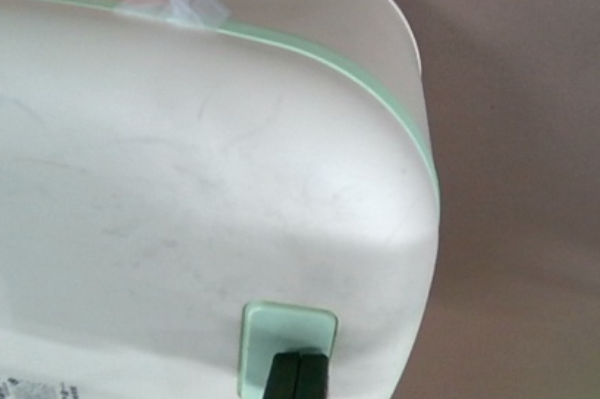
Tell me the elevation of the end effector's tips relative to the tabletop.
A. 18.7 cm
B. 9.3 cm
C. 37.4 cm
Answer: A
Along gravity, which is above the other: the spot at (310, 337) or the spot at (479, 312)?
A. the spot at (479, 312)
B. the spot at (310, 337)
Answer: B
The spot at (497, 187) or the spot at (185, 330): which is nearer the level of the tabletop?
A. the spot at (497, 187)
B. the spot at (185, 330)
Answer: A
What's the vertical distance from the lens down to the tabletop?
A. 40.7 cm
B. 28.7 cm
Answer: B
